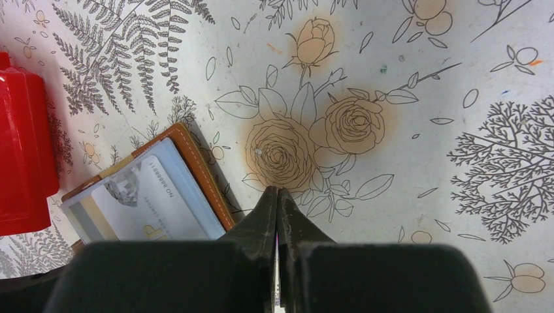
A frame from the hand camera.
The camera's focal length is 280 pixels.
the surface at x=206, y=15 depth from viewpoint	14 cm
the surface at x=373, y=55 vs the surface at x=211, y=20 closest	The surface at x=373, y=55
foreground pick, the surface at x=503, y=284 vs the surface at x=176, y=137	The surface at x=503, y=284
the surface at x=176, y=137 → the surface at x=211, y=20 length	6 cm
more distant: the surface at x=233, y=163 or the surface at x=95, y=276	The surface at x=233, y=163
